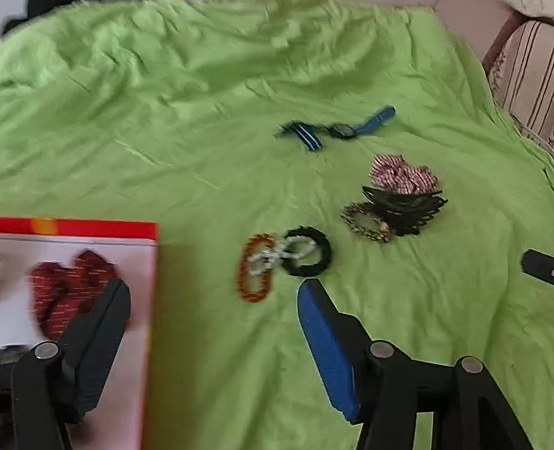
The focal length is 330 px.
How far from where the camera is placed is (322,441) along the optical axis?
19.9 cm

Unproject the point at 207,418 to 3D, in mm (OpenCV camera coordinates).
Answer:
(-43, 140, 201)

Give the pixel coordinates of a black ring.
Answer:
(308, 252)

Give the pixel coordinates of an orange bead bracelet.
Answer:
[254, 270]

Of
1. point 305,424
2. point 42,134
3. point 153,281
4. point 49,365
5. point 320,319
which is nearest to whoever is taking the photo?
point 49,365

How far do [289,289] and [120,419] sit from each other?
0.601 feet

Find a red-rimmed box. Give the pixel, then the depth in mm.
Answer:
[48,226], 272 mm

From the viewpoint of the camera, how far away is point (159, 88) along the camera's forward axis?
20.08 inches

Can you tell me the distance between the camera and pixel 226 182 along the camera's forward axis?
389 mm

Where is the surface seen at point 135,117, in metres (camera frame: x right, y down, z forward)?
(-0.229, -0.177, 0.482)

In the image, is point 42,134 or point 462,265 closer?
point 462,265

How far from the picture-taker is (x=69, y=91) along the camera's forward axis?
43.5 cm

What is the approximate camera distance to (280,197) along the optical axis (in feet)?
1.26

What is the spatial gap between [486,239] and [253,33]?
49.8 cm

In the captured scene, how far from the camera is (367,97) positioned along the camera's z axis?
577 mm

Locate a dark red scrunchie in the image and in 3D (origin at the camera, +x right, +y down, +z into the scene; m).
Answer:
(69, 291), at (-0.159, 0.056, 0.215)

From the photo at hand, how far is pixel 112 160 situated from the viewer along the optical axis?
393mm

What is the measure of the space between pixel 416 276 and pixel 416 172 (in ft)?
0.51

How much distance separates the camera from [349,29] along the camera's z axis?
1.810 feet

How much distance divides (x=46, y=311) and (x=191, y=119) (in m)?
0.37

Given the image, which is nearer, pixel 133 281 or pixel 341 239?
pixel 133 281
